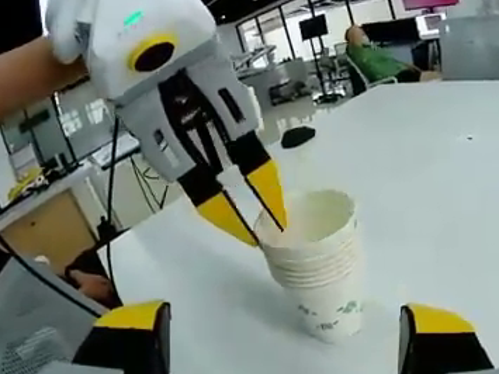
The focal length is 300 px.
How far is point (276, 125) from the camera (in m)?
4.100
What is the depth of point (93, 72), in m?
0.123
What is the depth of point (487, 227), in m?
0.288
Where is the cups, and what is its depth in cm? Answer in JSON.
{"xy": [316, 263], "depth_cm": 18.0}
